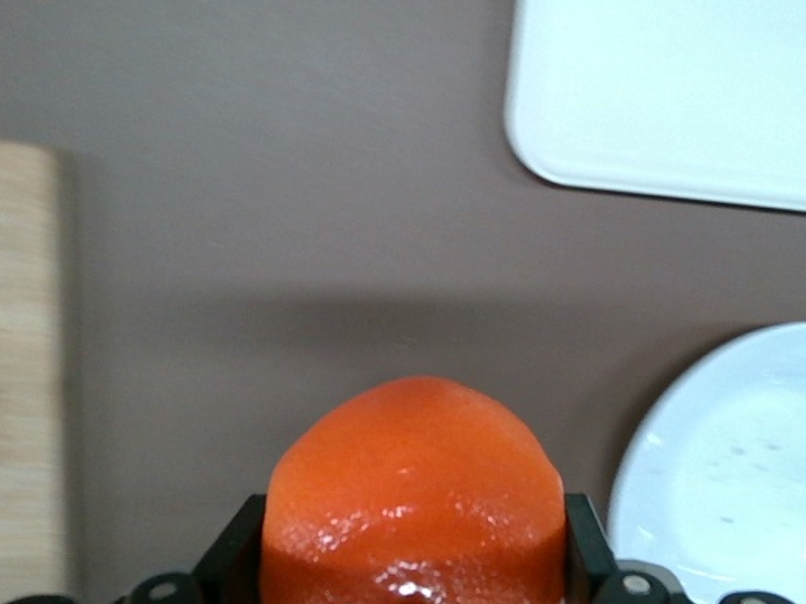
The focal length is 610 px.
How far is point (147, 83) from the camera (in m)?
0.290
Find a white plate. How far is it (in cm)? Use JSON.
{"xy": [784, 470], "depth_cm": 38.4}
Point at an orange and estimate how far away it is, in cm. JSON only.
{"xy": [413, 523], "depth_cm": 12.4}
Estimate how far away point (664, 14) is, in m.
0.325
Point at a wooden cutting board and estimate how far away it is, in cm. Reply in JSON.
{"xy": [8, 356], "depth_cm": 28.4}
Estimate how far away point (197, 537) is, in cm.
32.7
